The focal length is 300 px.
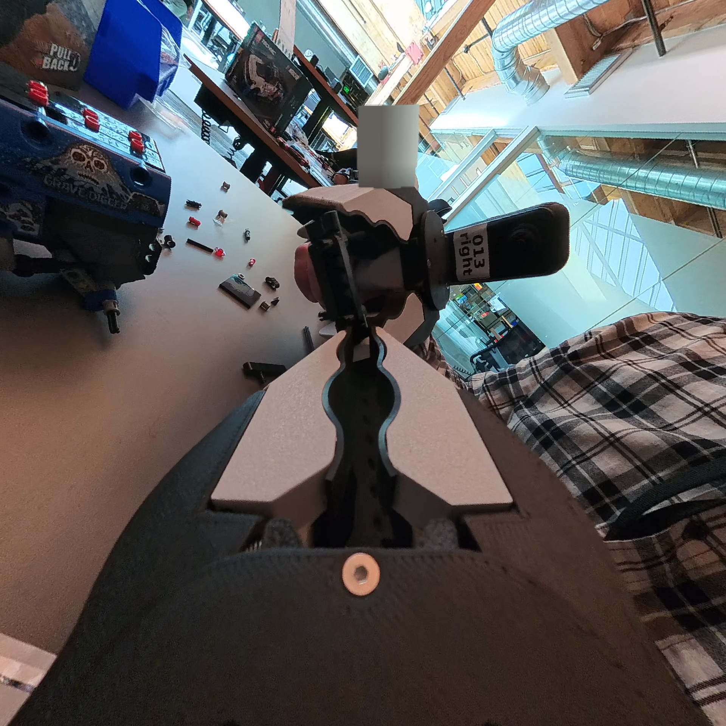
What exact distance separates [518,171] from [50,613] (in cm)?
480.4

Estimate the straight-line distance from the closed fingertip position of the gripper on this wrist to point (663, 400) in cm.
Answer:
28.9

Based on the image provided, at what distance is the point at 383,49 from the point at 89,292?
22.528ft

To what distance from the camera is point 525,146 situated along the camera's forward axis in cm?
354.8

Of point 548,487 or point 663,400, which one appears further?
point 663,400

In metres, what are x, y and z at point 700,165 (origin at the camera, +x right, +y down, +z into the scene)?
(2.902, -1.694, 2.616)

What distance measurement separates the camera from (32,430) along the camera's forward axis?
0.404 feet

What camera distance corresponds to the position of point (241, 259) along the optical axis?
33.7 cm

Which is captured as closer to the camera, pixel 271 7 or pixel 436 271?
pixel 436 271

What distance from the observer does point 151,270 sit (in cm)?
18.3

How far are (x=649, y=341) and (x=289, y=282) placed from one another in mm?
415

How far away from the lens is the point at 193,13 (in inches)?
150.25

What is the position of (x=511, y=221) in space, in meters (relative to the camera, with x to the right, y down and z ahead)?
(0.100, -0.096, 0.206)

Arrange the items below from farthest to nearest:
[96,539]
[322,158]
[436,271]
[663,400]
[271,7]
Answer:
[271,7]
[322,158]
[663,400]
[436,271]
[96,539]

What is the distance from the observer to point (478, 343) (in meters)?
4.390

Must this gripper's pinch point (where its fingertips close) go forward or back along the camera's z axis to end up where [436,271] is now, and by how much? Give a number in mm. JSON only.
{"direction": "forward", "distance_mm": 77}

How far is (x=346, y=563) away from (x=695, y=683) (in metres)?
0.247

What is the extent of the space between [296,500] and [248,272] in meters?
0.314

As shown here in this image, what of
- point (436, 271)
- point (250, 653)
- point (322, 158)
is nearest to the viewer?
point (250, 653)

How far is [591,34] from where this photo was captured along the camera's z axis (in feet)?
9.906

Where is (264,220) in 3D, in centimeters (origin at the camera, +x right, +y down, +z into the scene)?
(-15.2, -22.0, 47.0)

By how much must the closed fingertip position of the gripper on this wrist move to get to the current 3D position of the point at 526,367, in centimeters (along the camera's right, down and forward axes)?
(21.5, 2.2, 24.7)

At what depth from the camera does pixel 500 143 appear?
14.533 ft

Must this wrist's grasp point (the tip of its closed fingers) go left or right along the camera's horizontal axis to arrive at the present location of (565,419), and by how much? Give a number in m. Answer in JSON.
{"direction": "right", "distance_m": 0.197}

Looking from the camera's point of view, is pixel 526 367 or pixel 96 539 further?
pixel 526 367

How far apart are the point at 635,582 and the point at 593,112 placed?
4.031 metres

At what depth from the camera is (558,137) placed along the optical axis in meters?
3.521
